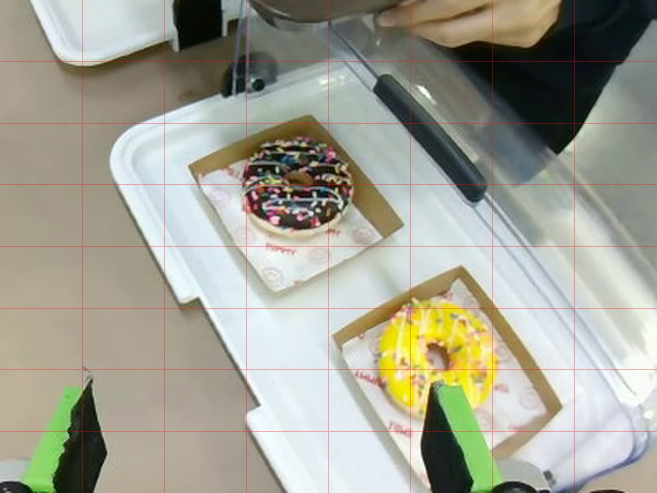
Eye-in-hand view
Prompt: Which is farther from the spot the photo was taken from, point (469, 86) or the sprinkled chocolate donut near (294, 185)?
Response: Measured from the camera, the farther of point (469, 86) and the sprinkled chocolate donut near (294, 185) is the sprinkled chocolate donut near (294, 185).

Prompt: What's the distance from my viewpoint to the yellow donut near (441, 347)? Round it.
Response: The depth of the yellow donut near (441, 347) is 45 cm.

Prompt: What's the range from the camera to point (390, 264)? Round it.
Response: The camera is separated from point (390, 264) by 50 cm.

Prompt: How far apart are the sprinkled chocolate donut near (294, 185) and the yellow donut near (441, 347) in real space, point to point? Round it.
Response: As the crow flies, the sprinkled chocolate donut near (294, 185) to the yellow donut near (441, 347) is 18 cm.

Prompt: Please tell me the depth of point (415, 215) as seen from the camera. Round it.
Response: Measured from the camera, point (415, 215) is 53 cm away.

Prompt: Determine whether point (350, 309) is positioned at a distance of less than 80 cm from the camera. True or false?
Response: True

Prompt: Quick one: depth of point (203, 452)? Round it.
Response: In camera coordinates, point (203, 452) has a depth of 41 cm.

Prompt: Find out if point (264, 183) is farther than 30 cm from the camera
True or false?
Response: True

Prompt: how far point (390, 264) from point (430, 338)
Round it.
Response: In the real scene, point (390, 264) and point (430, 338) are separated by 9 cm, point to point.

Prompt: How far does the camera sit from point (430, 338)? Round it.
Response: Point (430, 338) is at a depth of 44 cm.

